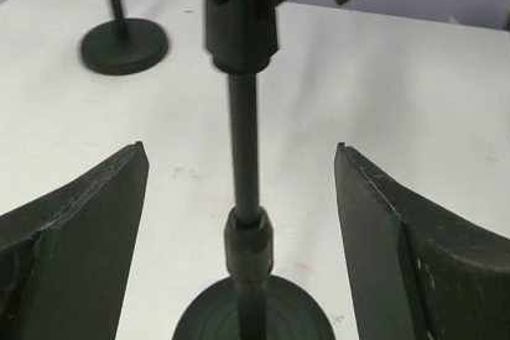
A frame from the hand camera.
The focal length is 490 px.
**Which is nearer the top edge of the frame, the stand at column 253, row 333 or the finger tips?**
The finger tips.

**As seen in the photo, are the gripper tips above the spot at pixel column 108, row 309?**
Yes.

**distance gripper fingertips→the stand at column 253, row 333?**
0.181m.

